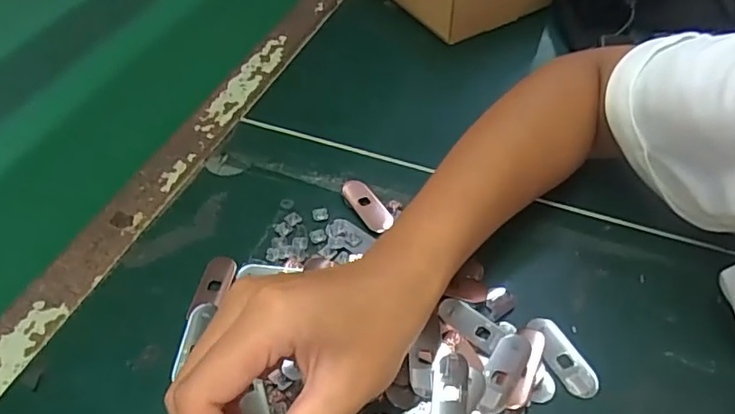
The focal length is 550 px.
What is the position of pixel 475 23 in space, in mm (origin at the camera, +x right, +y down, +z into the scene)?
(100, -170, 506)

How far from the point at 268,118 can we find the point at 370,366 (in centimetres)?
27.3

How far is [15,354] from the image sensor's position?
31.9cm

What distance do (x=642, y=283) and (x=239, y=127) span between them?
0.313 m

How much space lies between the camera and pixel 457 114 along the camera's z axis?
1.583ft

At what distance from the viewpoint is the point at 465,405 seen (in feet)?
0.930

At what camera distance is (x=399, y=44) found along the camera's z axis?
51.2 centimetres

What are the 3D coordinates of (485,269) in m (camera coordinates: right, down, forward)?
(0.074, 0.039, 0.342)

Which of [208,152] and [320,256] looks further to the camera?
[208,152]

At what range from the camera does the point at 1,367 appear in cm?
31.3

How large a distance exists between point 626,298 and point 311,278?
211 mm

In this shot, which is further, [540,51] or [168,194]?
[540,51]

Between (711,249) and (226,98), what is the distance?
0.381 meters

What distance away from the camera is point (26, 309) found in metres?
0.339

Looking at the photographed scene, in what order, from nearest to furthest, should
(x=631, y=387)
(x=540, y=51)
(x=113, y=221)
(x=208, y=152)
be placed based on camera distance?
(x=631, y=387), (x=113, y=221), (x=208, y=152), (x=540, y=51)

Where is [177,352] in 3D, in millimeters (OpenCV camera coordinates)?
(-109, 84, 314)

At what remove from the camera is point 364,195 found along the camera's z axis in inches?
15.09

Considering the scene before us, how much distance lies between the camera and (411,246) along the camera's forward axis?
26.5cm

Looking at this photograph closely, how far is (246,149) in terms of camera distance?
425 millimetres

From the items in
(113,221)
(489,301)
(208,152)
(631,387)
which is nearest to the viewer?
(631,387)

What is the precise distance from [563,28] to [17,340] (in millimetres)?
499

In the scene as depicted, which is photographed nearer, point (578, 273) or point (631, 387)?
point (631, 387)
